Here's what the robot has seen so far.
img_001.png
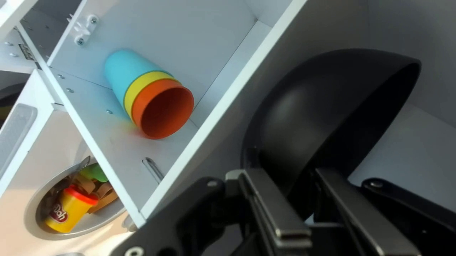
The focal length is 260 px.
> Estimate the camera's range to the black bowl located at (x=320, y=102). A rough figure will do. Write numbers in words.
Fourteen centimetres.
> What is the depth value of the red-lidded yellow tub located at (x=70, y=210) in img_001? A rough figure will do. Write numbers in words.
Thirty-six centimetres.
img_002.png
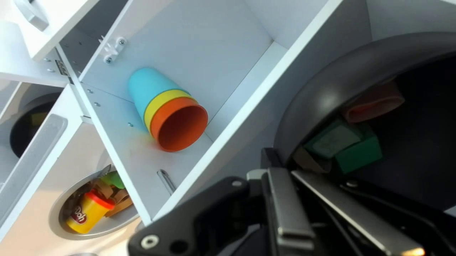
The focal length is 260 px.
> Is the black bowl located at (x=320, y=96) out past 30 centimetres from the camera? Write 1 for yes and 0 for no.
0
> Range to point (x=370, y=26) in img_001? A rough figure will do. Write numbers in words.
Twenty-five centimetres.
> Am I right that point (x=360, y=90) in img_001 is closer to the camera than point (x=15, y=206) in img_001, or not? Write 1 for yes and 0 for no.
1
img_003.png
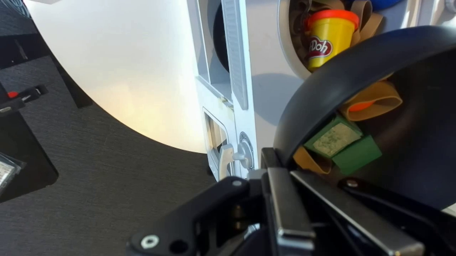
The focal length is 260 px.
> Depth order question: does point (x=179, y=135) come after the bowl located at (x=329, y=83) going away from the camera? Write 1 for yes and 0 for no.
1
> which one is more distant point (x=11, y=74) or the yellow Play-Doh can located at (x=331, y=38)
Point (x=11, y=74).
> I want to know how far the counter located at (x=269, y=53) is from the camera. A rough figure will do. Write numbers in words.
Twenty-five centimetres.
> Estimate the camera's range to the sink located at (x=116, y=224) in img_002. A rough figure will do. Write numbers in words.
Forty-five centimetres.
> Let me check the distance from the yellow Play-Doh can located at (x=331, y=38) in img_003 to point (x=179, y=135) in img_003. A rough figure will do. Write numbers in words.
Fifty-four centimetres.
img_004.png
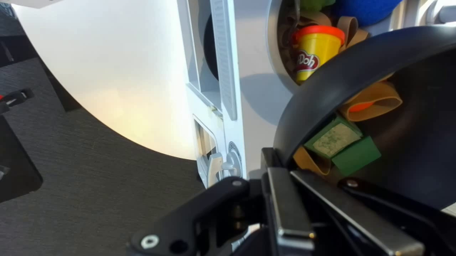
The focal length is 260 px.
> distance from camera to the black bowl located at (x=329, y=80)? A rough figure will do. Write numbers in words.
Thirteen centimetres.
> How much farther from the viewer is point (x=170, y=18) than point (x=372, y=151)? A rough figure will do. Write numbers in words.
Forty-four centimetres.
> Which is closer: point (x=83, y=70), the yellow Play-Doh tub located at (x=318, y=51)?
The yellow Play-Doh tub located at (x=318, y=51).
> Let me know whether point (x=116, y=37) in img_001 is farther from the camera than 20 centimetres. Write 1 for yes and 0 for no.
1
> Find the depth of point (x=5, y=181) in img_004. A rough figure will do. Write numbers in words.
Fifty-four centimetres.
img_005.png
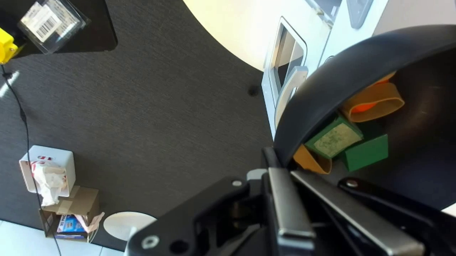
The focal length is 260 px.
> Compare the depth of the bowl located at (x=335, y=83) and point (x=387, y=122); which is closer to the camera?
The bowl located at (x=335, y=83).
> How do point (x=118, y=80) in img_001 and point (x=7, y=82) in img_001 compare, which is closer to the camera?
Point (x=118, y=80) in img_001.
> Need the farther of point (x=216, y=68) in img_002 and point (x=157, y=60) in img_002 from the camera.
Point (x=216, y=68) in img_002.
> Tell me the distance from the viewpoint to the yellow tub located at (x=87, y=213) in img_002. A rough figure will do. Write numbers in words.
Thirty-nine centimetres.
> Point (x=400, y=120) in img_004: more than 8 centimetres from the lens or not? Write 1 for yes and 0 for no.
1
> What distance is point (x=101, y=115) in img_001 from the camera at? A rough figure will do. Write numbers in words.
Twenty-nine centimetres.
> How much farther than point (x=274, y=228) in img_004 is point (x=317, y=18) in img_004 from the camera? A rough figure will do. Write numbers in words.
Nineteen centimetres.
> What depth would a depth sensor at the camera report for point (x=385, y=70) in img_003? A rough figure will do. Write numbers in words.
Eleven centimetres.
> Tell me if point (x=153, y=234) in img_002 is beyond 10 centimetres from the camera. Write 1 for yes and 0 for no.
0
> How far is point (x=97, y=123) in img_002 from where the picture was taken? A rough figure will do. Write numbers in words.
Thirty centimetres.
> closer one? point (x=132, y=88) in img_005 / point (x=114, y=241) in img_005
Point (x=132, y=88) in img_005.
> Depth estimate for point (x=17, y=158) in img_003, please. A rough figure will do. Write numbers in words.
Fifty-five centimetres.
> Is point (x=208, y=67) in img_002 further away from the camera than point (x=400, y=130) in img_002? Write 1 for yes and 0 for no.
1
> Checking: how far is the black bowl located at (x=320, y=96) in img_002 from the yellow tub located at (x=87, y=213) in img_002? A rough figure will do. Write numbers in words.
Thirty-nine centimetres.
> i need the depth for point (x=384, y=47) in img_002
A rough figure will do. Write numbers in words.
Twelve centimetres.
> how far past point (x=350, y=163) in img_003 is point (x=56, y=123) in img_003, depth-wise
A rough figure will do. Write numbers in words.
One hundred fourteen centimetres.
